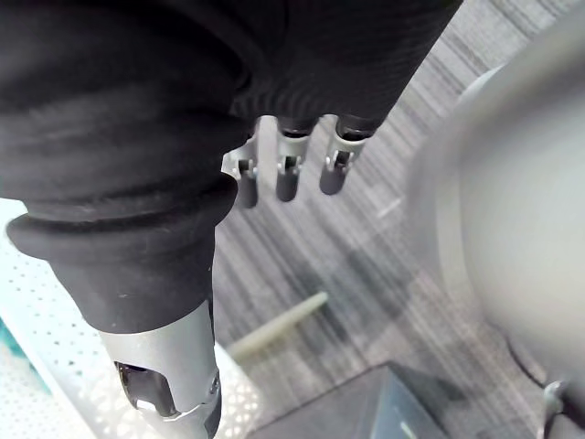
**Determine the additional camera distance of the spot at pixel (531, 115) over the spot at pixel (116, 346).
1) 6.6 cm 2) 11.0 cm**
1

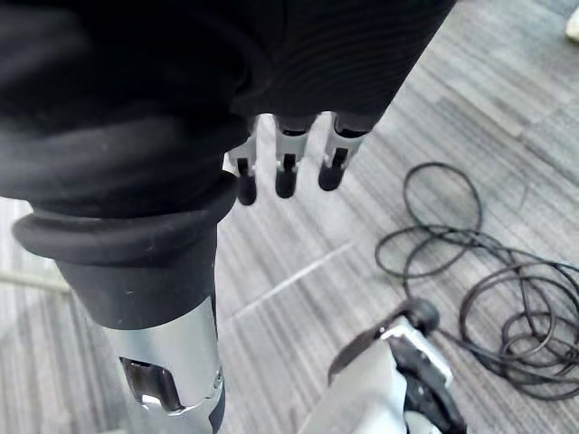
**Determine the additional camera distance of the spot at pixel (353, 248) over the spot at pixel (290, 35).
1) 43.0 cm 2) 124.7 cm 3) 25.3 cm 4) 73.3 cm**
1

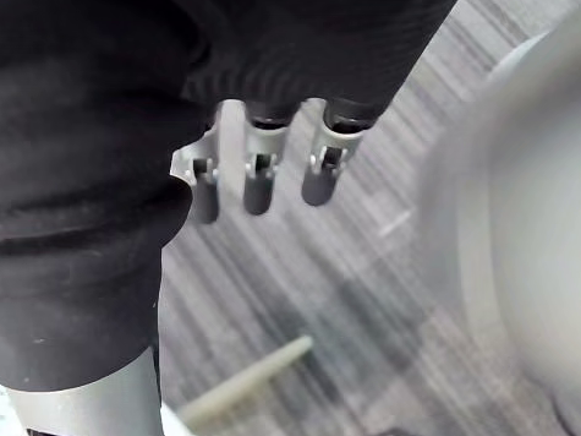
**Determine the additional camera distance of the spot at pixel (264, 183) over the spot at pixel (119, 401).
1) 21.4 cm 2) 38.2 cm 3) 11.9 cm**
3

